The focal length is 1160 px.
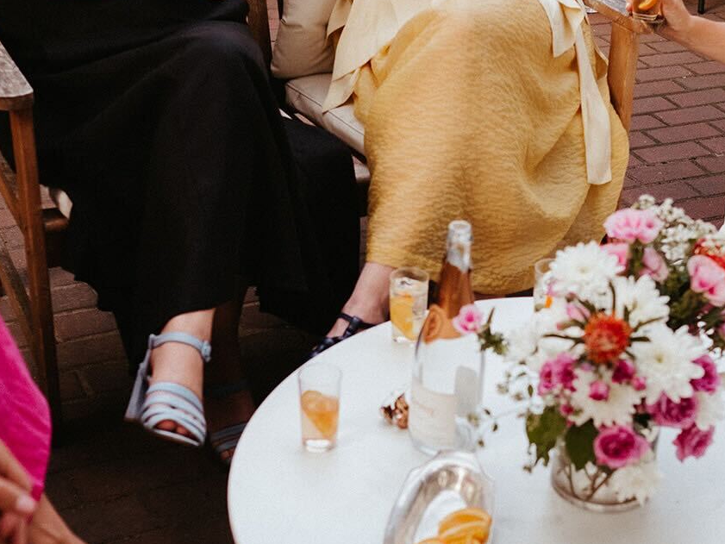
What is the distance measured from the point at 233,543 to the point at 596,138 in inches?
46.8

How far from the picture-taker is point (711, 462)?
1569 millimetres

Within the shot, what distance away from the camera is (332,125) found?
254 centimetres

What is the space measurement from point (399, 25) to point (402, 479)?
1.24 meters

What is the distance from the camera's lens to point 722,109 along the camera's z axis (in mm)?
3978

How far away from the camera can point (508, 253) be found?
2.49m

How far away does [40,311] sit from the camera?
217cm

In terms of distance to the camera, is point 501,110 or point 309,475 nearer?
point 309,475

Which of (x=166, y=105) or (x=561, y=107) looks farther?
(x=561, y=107)

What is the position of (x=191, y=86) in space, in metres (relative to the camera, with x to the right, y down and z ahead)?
(-0.29, -0.32, 2.06)

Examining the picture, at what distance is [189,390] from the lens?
76.3 inches

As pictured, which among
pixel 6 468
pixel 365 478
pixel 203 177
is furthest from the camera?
pixel 203 177

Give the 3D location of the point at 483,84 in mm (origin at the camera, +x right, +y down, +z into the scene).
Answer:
(244, -378, 2345)

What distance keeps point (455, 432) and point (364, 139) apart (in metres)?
1.03

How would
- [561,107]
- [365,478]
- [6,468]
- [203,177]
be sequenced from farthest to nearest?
[561,107] > [203,177] > [365,478] > [6,468]

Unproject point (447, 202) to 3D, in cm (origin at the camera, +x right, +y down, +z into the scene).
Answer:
(17, -14, 233)

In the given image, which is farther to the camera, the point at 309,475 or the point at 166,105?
the point at 166,105

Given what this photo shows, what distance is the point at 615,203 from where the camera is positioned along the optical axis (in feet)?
8.77

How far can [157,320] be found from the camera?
2.03m

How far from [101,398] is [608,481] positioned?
1340 mm

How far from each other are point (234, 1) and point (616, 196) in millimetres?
948

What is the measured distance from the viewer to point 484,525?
1332 millimetres

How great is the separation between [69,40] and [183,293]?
0.60 m
